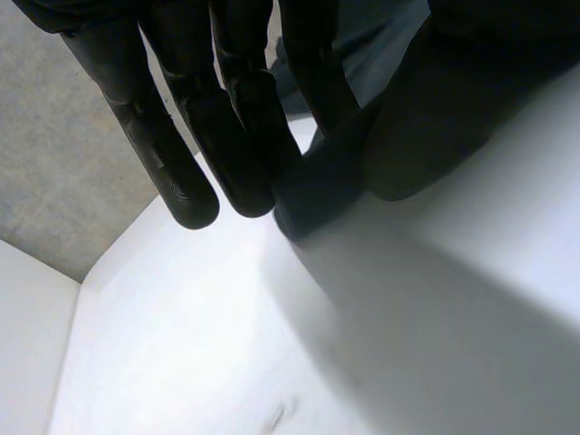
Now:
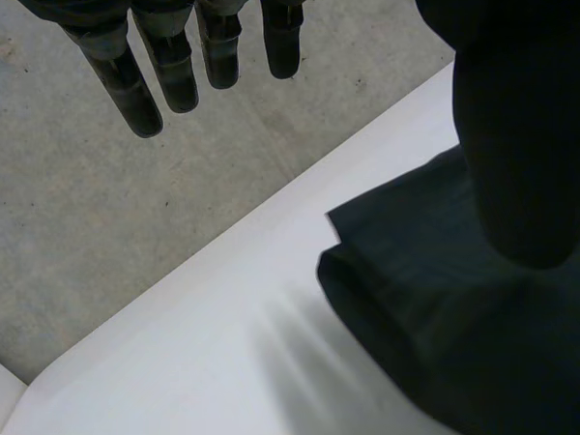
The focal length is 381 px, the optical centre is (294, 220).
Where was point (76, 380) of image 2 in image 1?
[126, 265]
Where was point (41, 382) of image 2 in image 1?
[92, 277]
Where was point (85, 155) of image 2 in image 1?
[76, 59]
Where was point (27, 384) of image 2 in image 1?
[80, 282]
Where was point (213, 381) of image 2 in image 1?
[255, 225]
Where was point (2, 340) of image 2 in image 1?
[47, 249]
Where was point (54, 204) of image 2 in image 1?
[59, 115]
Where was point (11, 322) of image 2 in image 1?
[50, 232]
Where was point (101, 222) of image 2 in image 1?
[108, 127]
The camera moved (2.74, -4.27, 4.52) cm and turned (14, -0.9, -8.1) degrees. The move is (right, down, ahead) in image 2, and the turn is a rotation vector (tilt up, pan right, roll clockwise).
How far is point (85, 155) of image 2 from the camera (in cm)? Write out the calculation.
Same point in image 1: (76, 59)
Lens distortion: small
Without the rotation = (76, 59) rotated by (-14, 0.9, 8.1) degrees = (116, 135)
Parallax in x = 116 − 85 = 31 px
Pixels from centre = 116 − 294 = -178 px
Depth = (focal length × move right − pixels from centre × move ahead) ÷ parallax = (381 × 2.74 − (-178) × 4.52) ÷ 31 = (1043.94 − (-804.56)) ÷ 31 = 1848.5 ÷ 31 = 59.6 cm
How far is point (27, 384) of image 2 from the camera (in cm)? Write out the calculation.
Same point in image 1: (80, 282)
Lens distortion: small
Without the rotation = (80, 282) rotated by (-14, 0.9, 8.1) degrees = (61, 349)
Parallax in y = 349 − 384 = -35 px
Pixels from centre = 349 − 220 = 129 px
Depth = (focal length × move down − pixels from centre × move ahead) ÷ parallax = (381 × (-4.27) − 129 × 4.52) ÷ (-35) = (-1626.87 − 583.08) ÷ (-35) = -2209.95 ÷ (-35) = 63.1 cm
